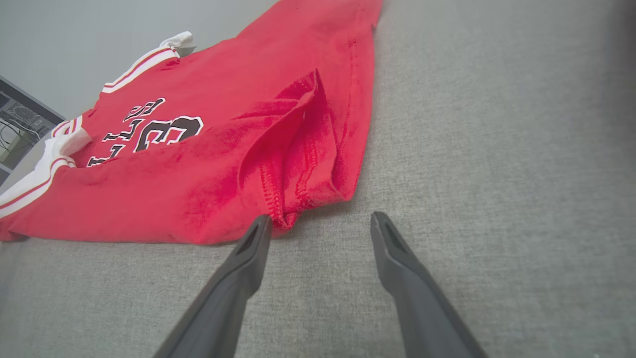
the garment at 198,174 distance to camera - 14.9 cm
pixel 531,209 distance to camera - 9.5 cm
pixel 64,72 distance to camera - 72.4 cm
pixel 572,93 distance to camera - 11.2 cm
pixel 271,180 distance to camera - 12.3 cm
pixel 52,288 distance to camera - 18.7 cm
